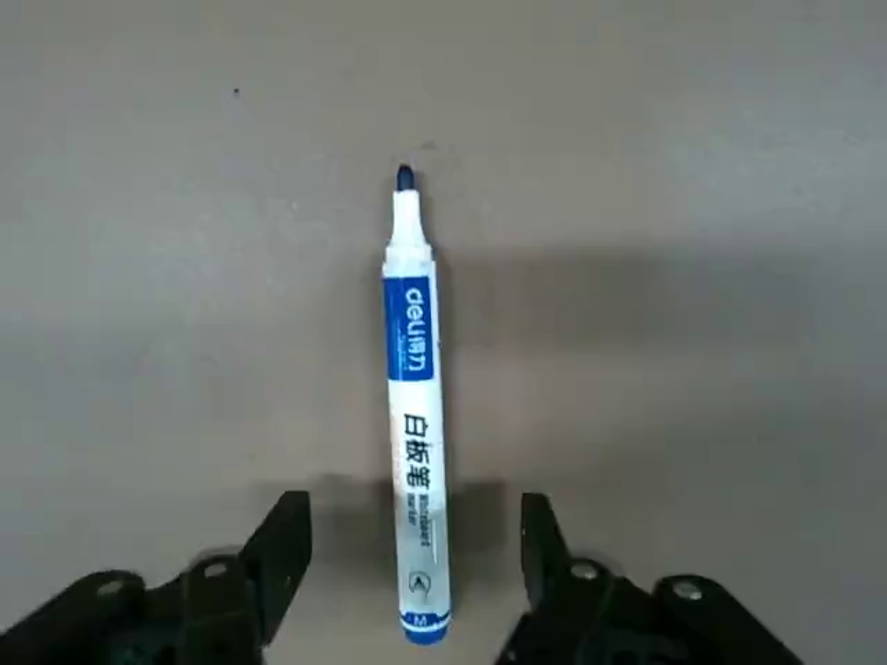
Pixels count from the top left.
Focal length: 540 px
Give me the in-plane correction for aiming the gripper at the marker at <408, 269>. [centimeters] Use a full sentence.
In the wrist camera view, aligning the jaws with the marker at <408, 269> takes a move of 0.2 cm to the left and 7.1 cm up.
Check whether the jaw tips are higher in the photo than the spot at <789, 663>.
Yes.
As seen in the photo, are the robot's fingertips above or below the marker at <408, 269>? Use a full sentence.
In the photo, the robot's fingertips are below the marker at <408, 269>.
